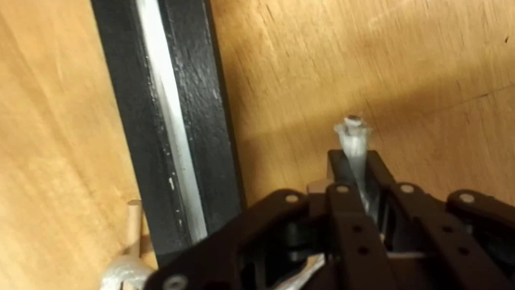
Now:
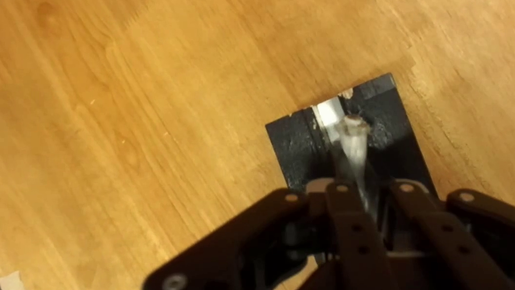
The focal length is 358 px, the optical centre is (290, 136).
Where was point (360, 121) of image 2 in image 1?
moved
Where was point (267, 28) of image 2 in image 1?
out of view
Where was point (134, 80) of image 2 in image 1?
out of view
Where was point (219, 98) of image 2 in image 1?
out of view
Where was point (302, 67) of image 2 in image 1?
out of view
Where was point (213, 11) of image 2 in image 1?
out of view
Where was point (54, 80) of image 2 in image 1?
out of view
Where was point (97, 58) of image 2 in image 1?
out of view
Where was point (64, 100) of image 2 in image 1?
out of view
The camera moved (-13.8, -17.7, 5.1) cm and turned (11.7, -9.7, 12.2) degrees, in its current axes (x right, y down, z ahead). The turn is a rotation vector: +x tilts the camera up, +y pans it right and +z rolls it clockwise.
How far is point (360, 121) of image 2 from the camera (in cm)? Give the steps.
Match in image 1: it moved, so can't triangulate
Depth by eye ≈ 17.0 cm
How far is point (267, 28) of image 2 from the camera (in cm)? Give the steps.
Match in image 1: out of view, so can't triangulate
Depth by eye ≈ 24.0 cm
